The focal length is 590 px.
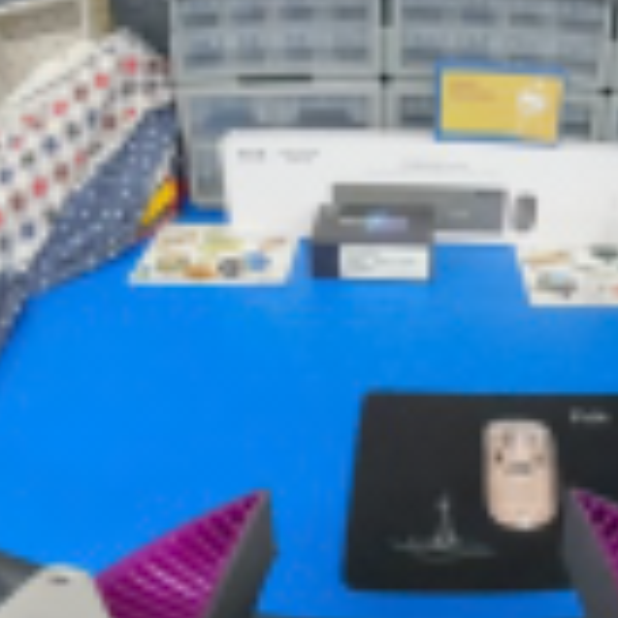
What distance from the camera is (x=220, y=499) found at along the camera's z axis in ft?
1.543

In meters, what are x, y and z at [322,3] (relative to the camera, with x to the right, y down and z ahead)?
(0.006, -0.381, 0.677)

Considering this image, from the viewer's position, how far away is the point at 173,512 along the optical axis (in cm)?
46.1

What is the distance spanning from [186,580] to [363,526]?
347 mm

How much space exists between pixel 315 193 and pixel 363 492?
419 millimetres

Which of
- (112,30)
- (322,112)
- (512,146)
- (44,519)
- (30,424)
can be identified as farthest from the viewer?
(112,30)

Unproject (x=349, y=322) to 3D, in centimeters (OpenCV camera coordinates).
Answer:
(4.4, 1.5, 65.2)

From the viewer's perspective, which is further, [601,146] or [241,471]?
[601,146]

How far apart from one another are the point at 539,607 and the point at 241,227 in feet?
1.989

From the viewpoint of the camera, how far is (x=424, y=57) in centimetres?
69.1

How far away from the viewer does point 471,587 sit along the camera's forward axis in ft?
1.248

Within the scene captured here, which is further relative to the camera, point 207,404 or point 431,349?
point 431,349

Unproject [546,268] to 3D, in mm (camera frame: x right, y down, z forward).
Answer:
(296, -50, 702)

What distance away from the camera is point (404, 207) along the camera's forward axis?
2.421ft

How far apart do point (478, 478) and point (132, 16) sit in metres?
0.875

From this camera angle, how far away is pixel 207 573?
0.118 m

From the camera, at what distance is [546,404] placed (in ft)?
1.702

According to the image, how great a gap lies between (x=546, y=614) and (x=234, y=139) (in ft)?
2.081

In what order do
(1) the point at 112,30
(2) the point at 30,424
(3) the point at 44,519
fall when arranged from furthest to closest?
(1) the point at 112,30, (2) the point at 30,424, (3) the point at 44,519

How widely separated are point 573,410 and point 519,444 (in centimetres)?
8.5

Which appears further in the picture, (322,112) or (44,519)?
(322,112)

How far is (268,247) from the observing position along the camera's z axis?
2.581 feet

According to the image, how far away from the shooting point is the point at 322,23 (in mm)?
694
